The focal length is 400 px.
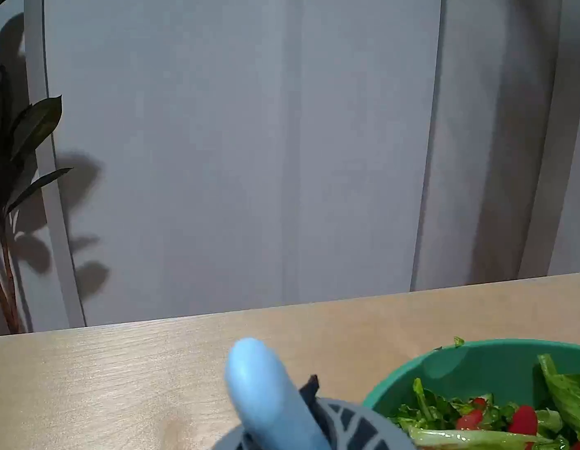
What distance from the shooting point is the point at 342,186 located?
57.37 inches

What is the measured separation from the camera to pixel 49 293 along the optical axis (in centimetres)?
126.1

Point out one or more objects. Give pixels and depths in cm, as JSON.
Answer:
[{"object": "fork", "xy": [283, 424], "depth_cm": 8.7}]

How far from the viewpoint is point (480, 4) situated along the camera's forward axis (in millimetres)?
1622

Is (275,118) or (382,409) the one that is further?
(275,118)

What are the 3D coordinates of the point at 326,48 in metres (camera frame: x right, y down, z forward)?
(0.112, -0.568, 1.321)

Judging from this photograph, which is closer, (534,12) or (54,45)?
(54,45)

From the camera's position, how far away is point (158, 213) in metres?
1.488

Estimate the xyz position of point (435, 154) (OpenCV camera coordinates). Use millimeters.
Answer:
(628, -320, 1737)

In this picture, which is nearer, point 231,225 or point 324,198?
point 324,198

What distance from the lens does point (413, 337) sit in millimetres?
383

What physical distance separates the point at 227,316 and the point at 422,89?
129.5 centimetres

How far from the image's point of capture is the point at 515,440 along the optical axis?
169 millimetres

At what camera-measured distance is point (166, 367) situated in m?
0.334

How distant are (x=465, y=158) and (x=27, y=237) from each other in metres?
1.732

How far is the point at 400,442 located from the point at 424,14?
1.567 meters

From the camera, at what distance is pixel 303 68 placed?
1319 millimetres

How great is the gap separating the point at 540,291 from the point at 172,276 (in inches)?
52.40
